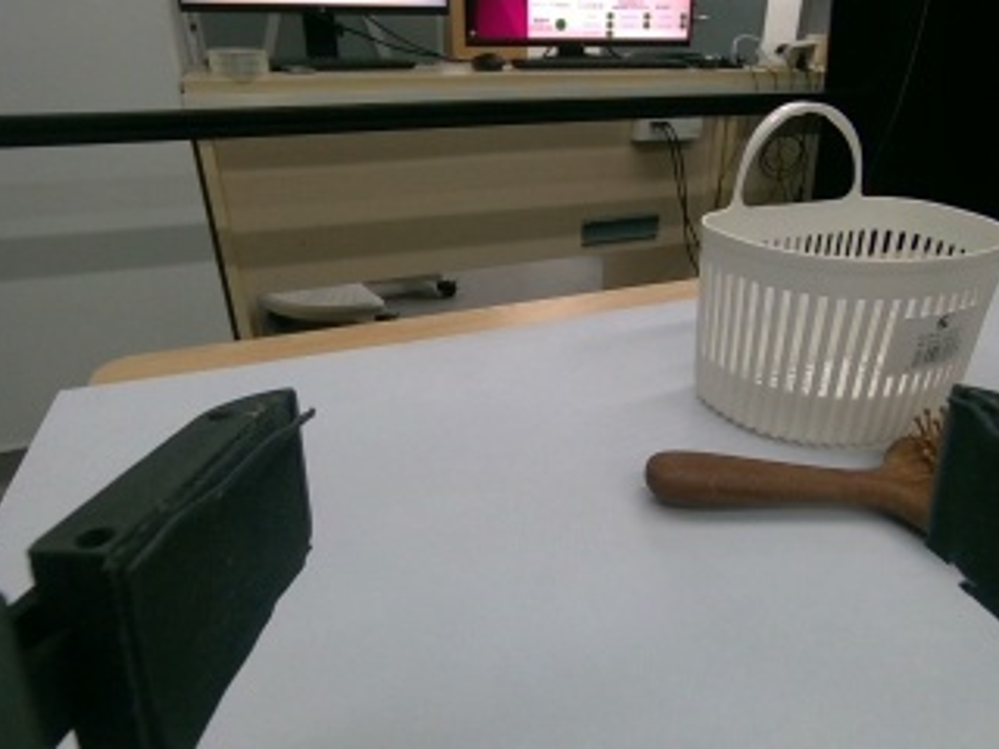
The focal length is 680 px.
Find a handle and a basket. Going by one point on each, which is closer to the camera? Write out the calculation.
Handle: at (803, 107), depth ≈ 36.4 cm
Basket: at (847, 282), depth ≈ 29.7 cm
Depths: 29.7 < 36.4
Closer to the camera: basket
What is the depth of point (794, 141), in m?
1.704
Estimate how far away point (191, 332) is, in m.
1.341
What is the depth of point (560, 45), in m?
1.726
